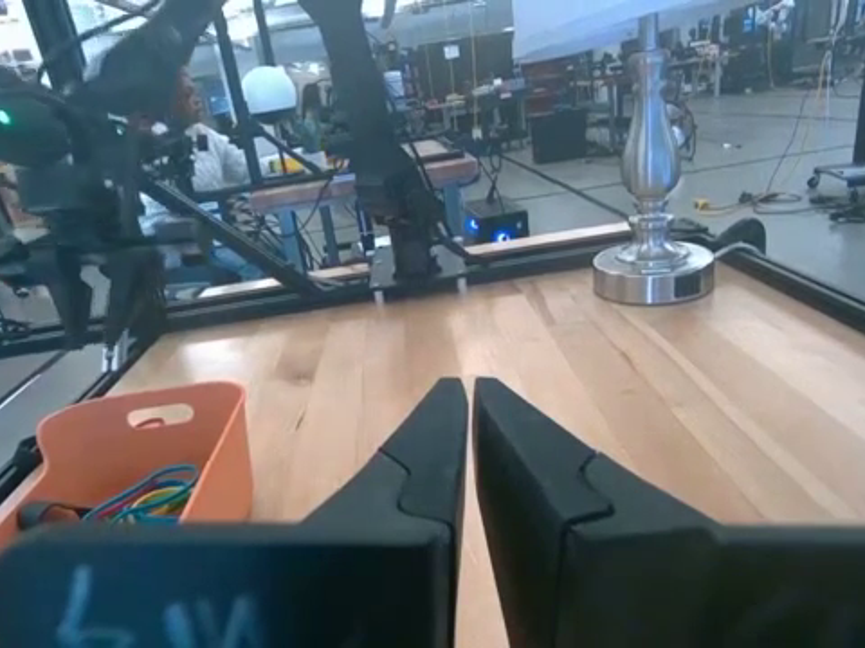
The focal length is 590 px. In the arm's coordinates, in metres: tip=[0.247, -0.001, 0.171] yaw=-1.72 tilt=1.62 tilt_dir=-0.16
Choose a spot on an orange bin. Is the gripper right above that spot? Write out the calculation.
Orange bin: pixel (116, 438)
Going straight down, the gripper lands: below the image
Offset right in the image ≈ -0.236 m
Offset up in the image ≈ 0.264 m
Image right, in the arm's axes = (cos(yaw), sin(yaw)) = (cos(-1.72), sin(-1.72)) = (-0.149, -0.989)
Image up, in the arm's axes = (-sin(yaw), cos(yaw)) = (0.989, -0.149)
Move = offset right · image right + offset up · image up = -0.236 · (-0.149, -0.989) + 0.264 · (0.989, -0.149) = (0.296, 0.194) m
New position = tip + move = (0.247, -0.001) + (0.296, 0.194) = (0.543, 0.193) m
Length of the move = √(0.296² + 0.194²) = 0.354 m
Lined up (within 0.02 m)? 0.354 ≥ 0.02, so no
